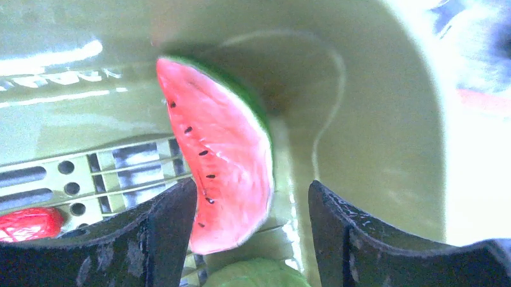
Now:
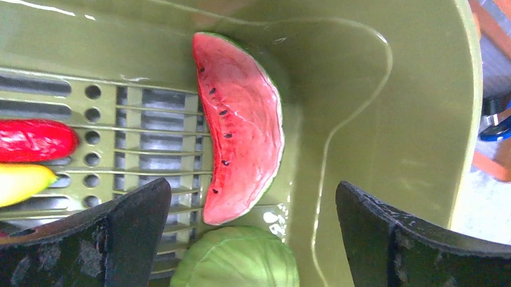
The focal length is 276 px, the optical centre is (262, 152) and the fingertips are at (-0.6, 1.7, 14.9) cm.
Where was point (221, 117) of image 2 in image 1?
[201, 158]
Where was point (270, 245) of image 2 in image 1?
[272, 278]
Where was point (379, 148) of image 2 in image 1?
[360, 155]
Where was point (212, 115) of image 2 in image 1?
[190, 156]
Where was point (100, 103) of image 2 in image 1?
[76, 175]
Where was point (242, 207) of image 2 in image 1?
[231, 242]
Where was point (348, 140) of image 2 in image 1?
[332, 147]
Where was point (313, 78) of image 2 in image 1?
[283, 88]
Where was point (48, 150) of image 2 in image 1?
[31, 238]
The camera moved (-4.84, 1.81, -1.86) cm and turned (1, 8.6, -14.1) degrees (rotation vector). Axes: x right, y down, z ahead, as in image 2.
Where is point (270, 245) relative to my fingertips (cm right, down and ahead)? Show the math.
Same point in image 1: (272, 278)
Lens distortion: small
Corrected for the turn = (272, 278) rotated by (-1, -8.6, 14.1) degrees = (198, 279)
Disparity in x = 198 − 270 = -72 px
Pixels from centre = 198 − 262 = -64 px
Depth = (focal length × move right − pixels from centre × move ahead) ÷ disparity = (276 × (-4.84) − (-64) × (-1.86)) ÷ (-72) = (-1335.84 − 119.04) ÷ (-72) = -1454.88 ÷ (-72) = 20.2 cm
Right of the camera = (x − centre x) × depth ÷ focal length = (270 − 262) × 20.2 ÷ 276 = 0.6 cm
Down from the camera = (y − centre y) × depth ÷ focal length = (245 − 152) × 20.2 ÷ 276 = 6.8 cm
From the fingertips = (right, down, depth) − fingertips = (0.6, 6.8, 20.2) − (-0.6, 1.7, 14.9) = (1.2, 5.1, 5.3) cm
Between the fingers? no
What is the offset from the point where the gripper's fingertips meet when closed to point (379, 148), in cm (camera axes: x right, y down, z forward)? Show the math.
Same point in image 1: (360, 155)
Lens distortion: small
Corrected for the turn = (360, 155) rotated by (-1, -8.6, 14.1) degrees = (312, 177)
Disparity in x = 312 − 379 = -67 px
Pixels from centre = 312 − 262 = 50 px
Depth = (focal length × move right − pixels from centre × move ahead) ÷ disparity = (276 × (-4.84) − 50 × (-1.86)) ÷ (-67) = (-1335.84 − (-93)) ÷ (-67) = -1242.84 ÷ (-67) = 18.5 cm
Right of the camera = (x − centre x) × depth ÷ focal length = (379 − 262) × 18.5 ÷ 276 = 7.8 cm
Down from the camera = (y − centre y) × depth ÷ focal length = (148 − 152) × 18.5 ÷ 276 = -0.3 cm
From the fingertips = (right, down, depth) − fingertips = (7.8, -0.3, 18.5) − (-0.6, 1.7, 14.9) = (8.4, -2.0, 3.6) cm
Between the fingers? no
